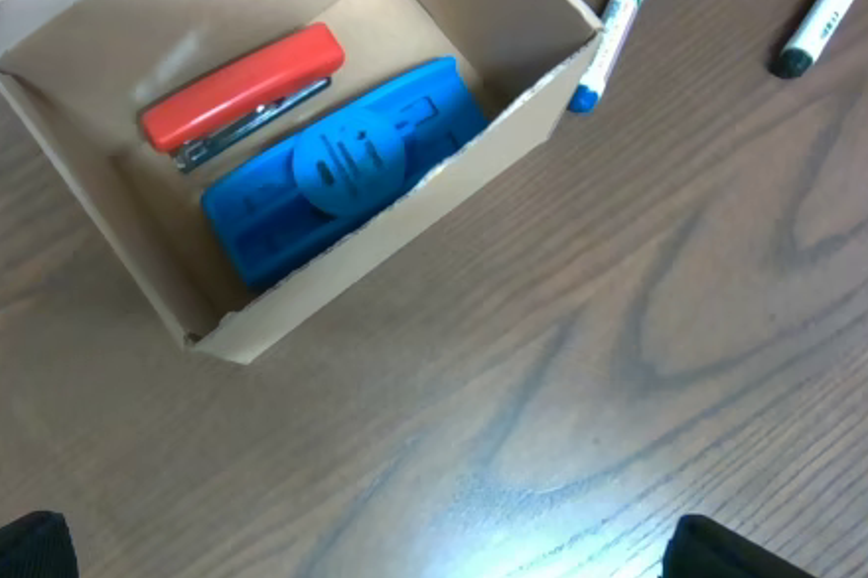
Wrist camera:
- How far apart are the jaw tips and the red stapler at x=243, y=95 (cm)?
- 25.7 centimeters.
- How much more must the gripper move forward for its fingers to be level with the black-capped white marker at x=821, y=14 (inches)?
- 10.9 inches.
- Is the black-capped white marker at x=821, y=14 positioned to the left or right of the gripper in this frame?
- Right.
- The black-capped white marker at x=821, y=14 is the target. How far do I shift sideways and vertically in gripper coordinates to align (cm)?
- 22.7 centimeters right and 7.1 centimeters up.
